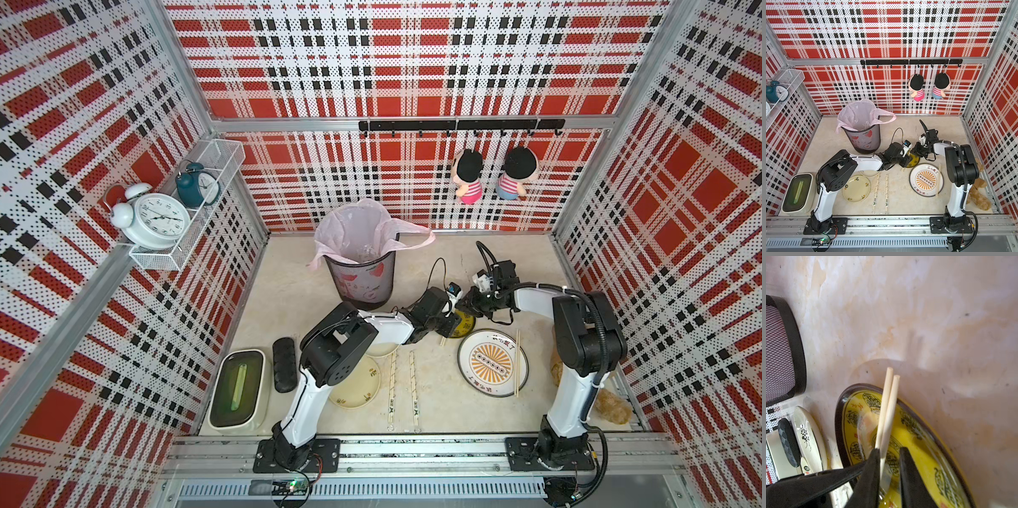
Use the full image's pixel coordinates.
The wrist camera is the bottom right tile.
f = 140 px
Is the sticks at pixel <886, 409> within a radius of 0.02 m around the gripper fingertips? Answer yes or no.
no
